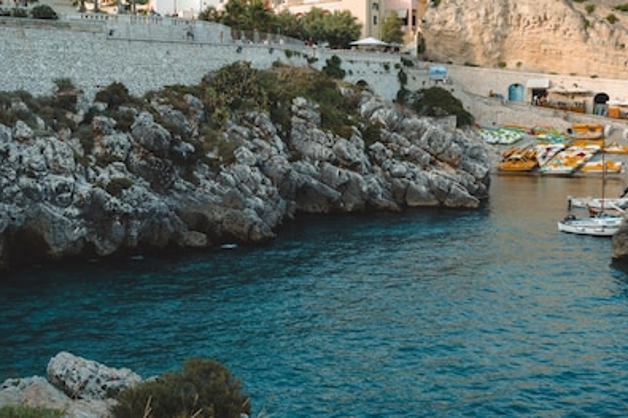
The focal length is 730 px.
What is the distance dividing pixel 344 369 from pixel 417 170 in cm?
2910

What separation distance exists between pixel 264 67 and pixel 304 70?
2.97 meters

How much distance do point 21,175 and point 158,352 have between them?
46.8 ft

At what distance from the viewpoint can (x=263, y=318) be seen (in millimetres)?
25310

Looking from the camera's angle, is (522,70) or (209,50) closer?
(209,50)

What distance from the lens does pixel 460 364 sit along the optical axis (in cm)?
2151

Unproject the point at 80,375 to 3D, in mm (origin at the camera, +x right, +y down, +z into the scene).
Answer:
(-4539, 3238, 14153)

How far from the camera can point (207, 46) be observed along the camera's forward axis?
48689mm

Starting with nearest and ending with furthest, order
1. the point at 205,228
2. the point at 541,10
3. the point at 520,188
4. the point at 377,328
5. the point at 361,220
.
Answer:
the point at 377,328, the point at 205,228, the point at 361,220, the point at 520,188, the point at 541,10

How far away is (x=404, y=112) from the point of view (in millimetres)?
64476

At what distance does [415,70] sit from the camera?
2764 inches

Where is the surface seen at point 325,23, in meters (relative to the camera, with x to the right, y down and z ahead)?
(1.15, -19.41, 75.75)

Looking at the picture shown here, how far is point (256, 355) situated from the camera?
71.7 feet

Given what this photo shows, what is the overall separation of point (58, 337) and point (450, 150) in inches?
1334

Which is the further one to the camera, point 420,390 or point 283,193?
point 283,193

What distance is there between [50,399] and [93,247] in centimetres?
2071

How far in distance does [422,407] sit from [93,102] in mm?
27619

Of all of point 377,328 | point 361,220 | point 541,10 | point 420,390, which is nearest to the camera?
point 420,390

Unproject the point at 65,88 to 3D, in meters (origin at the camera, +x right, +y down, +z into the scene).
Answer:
(-13.54, -6.59, 39.20)

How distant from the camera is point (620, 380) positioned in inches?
813

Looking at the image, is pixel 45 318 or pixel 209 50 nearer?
pixel 45 318

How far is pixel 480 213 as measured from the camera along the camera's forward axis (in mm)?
45462

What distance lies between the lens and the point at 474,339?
23677mm
